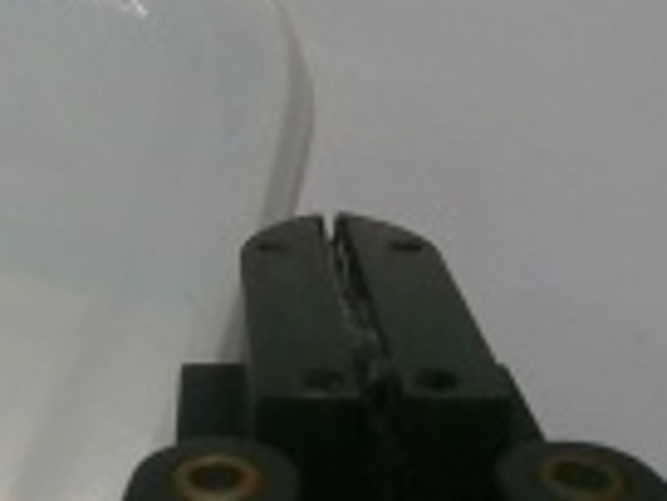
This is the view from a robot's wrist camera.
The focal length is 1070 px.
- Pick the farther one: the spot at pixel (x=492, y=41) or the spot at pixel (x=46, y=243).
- The spot at pixel (x=492, y=41) lies farther out.
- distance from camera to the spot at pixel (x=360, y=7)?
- Maybe 221 millimetres.
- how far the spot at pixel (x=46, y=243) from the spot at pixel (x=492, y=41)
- 96 millimetres
